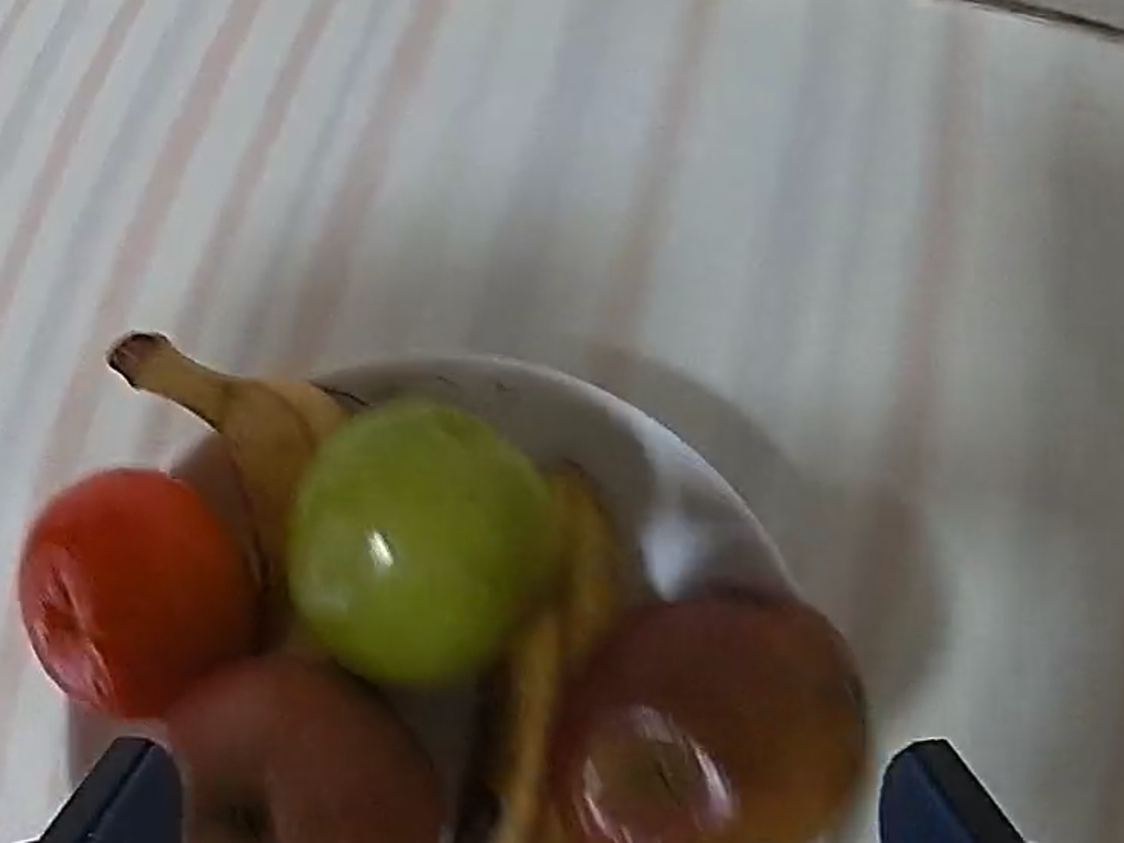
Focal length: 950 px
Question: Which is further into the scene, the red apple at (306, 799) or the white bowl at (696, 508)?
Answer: Probably the white bowl.

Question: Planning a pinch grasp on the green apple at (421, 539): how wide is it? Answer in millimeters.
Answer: It measures about 56mm.

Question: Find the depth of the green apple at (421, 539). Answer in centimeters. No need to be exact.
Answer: Looks like 18cm.

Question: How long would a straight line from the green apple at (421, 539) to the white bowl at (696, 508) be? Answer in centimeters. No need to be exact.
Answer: The distance is about 8cm.

